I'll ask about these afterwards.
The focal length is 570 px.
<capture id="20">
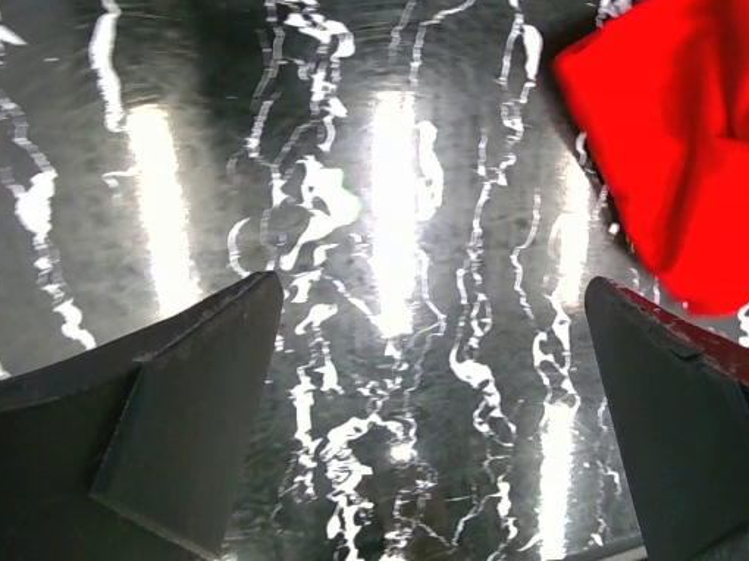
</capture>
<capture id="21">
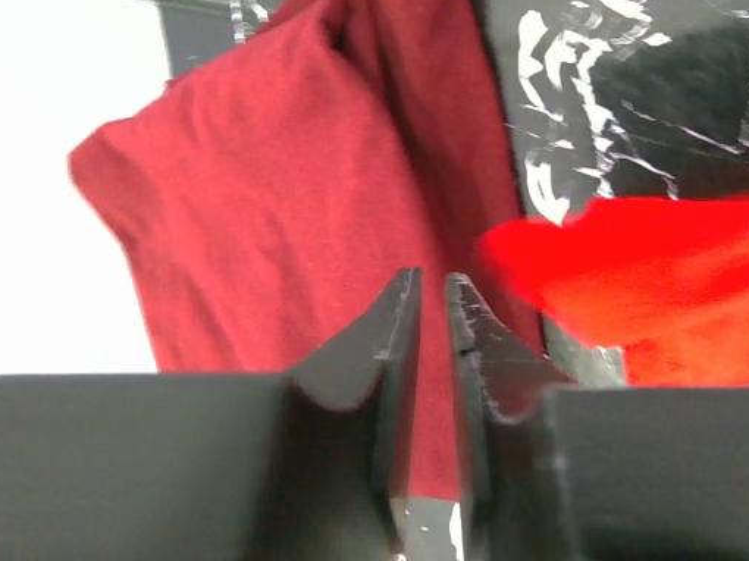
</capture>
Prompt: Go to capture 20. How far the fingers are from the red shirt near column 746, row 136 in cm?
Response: That's about 21.5 cm.

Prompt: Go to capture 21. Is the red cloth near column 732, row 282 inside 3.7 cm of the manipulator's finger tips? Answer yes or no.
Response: No.

